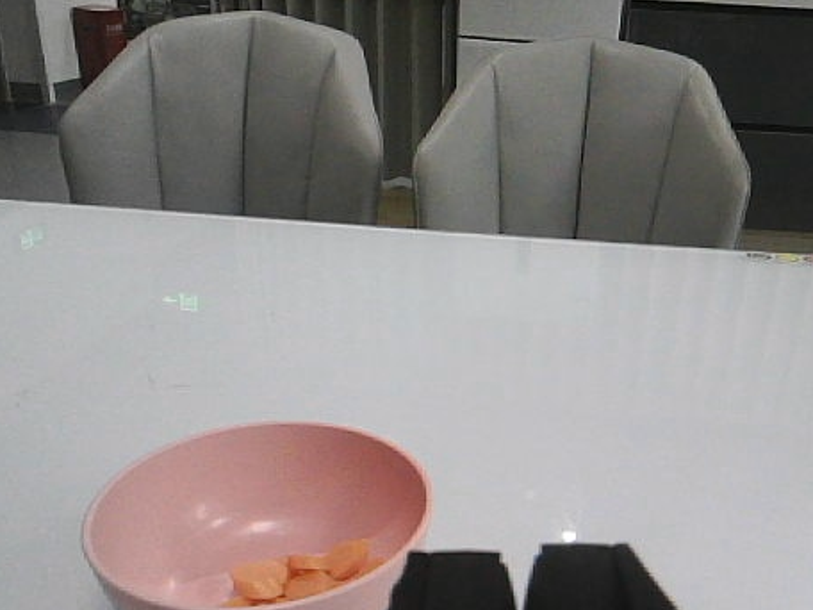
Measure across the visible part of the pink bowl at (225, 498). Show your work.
Physical span ≈ 12.3 cm
Opposite edges: (84, 547), (418, 547)
Span in pixels = 418 − 84 = 334 px
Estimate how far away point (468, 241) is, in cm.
89.0
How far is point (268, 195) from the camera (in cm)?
140.1
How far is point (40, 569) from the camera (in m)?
0.403
